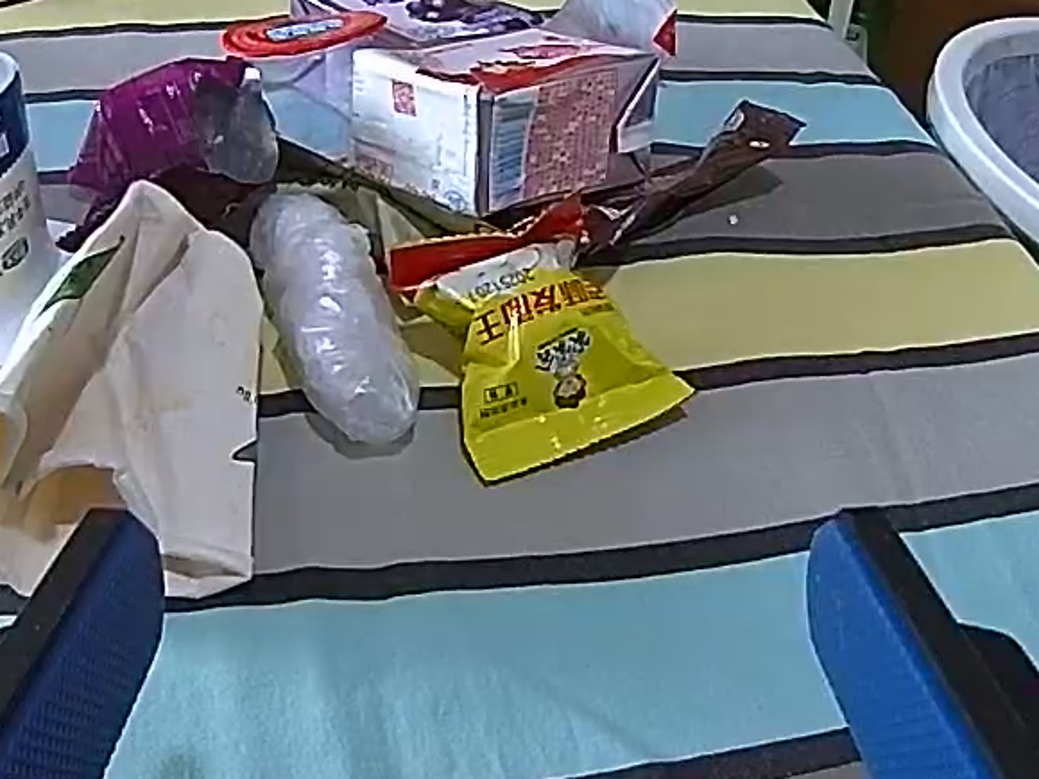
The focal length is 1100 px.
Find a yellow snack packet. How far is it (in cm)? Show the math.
Position in the image: (559, 371)
Opposite edges: (528, 265), (587, 447)
Size in pixels = √((587 - 528)² + (447 - 265)²) = 191 px
True size ≈ 4.3 cm
Distance from the camera = focal length · true size / size in pixels = 1100 · 4.3 / 191 = 24.8 cm
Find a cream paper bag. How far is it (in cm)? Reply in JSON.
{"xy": [122, 396], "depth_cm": 21.9}
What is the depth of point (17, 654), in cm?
8.4
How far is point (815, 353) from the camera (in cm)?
27.3
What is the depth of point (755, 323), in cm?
28.1
